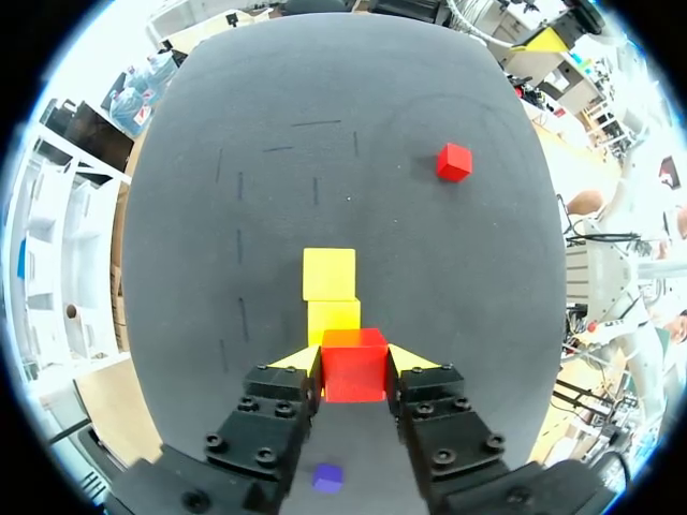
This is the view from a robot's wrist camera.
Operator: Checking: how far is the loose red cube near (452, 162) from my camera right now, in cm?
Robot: About 20.5 centimetres.
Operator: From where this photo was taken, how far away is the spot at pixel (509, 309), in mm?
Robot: Approximately 232 millimetres.
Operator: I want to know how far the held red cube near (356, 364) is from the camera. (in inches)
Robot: About 3.9 inches.
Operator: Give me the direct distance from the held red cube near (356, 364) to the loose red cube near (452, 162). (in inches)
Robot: Looks like 8.4 inches.
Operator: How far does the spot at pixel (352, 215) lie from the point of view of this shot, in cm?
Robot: Maybe 22.4 centimetres.
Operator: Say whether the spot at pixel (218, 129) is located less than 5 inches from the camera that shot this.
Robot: no
